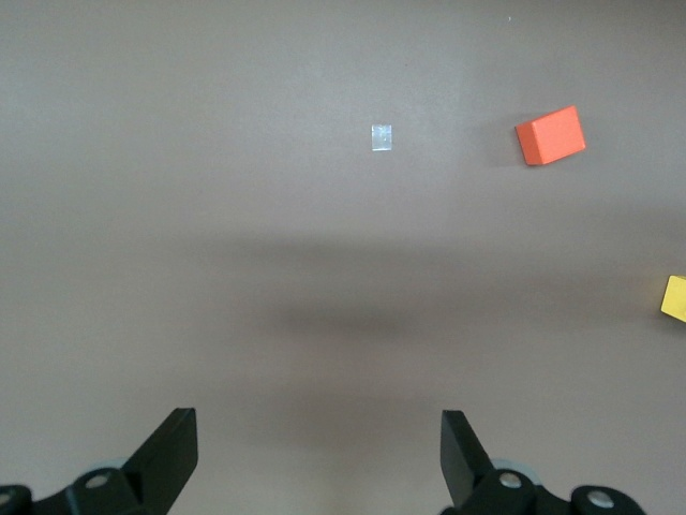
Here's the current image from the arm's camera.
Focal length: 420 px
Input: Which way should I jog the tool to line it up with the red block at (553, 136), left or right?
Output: right
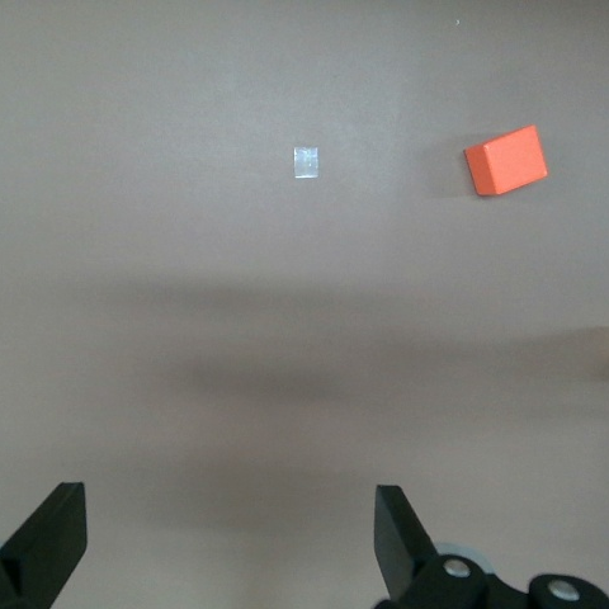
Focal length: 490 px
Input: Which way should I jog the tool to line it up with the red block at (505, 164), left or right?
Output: right
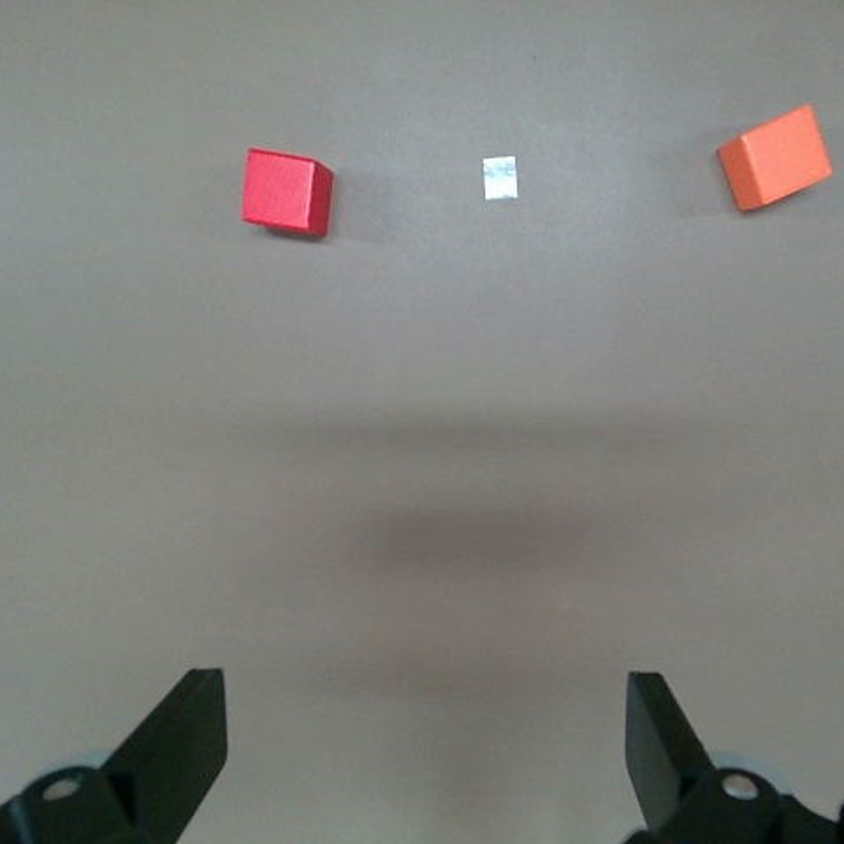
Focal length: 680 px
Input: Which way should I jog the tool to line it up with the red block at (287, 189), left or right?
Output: left
